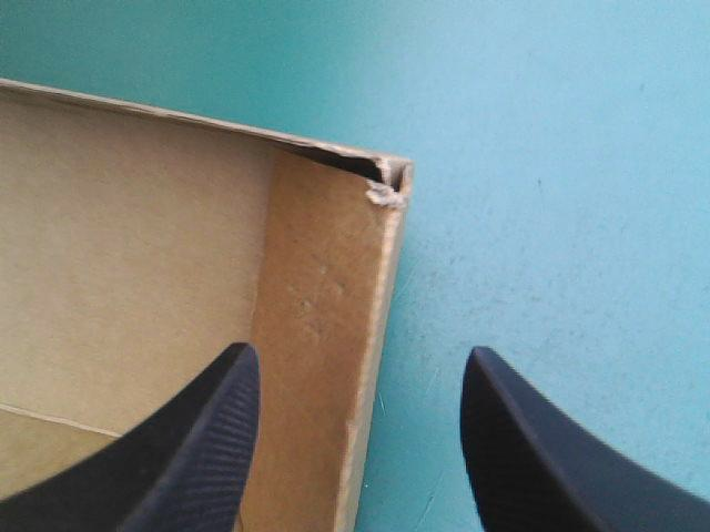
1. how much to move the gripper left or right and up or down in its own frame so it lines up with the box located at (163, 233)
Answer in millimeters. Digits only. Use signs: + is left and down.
[110, 34]
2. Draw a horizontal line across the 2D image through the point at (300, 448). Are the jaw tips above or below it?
above
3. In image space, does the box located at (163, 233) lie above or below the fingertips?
above
